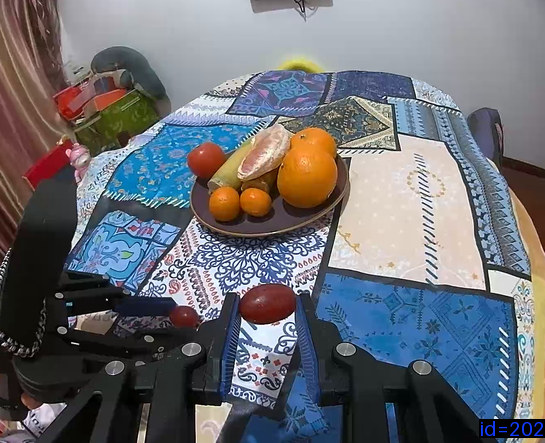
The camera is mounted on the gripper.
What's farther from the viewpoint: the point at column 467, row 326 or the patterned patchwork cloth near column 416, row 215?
The patterned patchwork cloth near column 416, row 215.
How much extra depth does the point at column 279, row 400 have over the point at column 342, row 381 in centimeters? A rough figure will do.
8 centimetres.
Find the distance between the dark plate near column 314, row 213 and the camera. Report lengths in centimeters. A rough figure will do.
26 centimetres.
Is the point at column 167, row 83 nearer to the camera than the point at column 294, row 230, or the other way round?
The point at column 294, row 230.
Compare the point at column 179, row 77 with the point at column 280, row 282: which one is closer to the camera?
The point at column 280, row 282.
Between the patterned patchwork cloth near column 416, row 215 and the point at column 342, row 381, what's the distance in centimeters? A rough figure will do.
24 centimetres.
